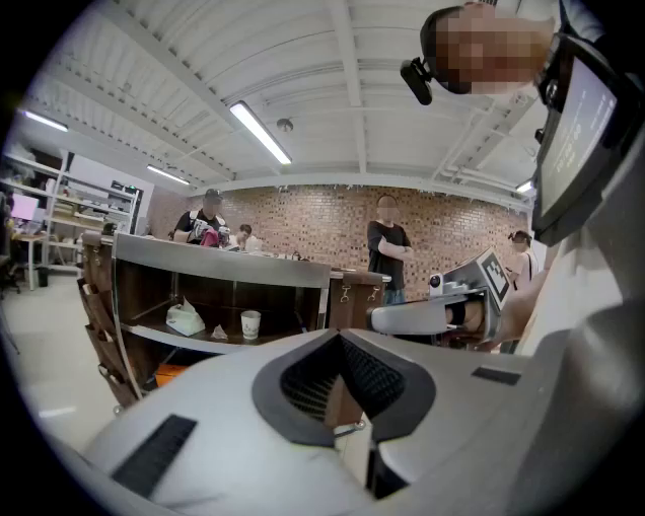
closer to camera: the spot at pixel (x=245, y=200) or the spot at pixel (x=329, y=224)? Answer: spot at pixel (x=329, y=224)
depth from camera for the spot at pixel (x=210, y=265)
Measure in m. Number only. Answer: 0.37
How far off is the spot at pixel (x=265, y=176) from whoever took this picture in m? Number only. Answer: 2.67
